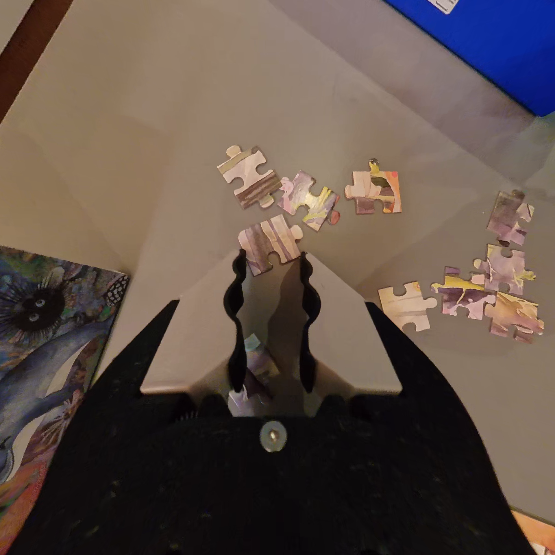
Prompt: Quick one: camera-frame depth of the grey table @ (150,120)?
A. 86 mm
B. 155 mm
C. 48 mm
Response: B

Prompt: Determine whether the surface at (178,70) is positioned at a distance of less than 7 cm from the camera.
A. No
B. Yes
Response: A

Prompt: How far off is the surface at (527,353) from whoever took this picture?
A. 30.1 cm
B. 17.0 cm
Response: B

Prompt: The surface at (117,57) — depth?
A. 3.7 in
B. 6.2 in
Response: B

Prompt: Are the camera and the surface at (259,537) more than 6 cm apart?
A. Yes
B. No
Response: B

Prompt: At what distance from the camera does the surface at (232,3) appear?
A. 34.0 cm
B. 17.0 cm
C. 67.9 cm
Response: B

